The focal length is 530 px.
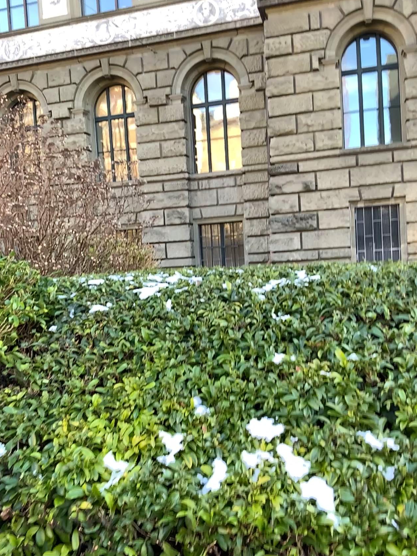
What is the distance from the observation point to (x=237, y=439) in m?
2.15

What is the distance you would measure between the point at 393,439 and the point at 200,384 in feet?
2.83

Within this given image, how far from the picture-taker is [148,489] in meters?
2.02

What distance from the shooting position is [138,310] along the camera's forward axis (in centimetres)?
302

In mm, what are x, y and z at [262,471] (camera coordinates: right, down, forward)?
(204, 737, 1998)

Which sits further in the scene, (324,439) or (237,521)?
(324,439)

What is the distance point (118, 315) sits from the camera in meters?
3.02

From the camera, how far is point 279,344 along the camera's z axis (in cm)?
261

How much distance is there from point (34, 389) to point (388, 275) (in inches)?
85.0

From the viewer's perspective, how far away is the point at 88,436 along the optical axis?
2.25 metres

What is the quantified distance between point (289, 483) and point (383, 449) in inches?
15.0

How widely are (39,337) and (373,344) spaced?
176 cm

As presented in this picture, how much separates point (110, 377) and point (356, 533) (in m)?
1.32

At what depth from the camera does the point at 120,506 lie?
1.99m

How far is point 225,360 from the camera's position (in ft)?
8.33

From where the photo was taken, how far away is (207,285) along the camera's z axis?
333 cm

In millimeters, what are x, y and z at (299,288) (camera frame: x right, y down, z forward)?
(532, 59, 3083)

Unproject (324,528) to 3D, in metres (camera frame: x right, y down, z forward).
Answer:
(0.39, 0.85, 1.78)

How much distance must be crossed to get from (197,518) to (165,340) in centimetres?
101
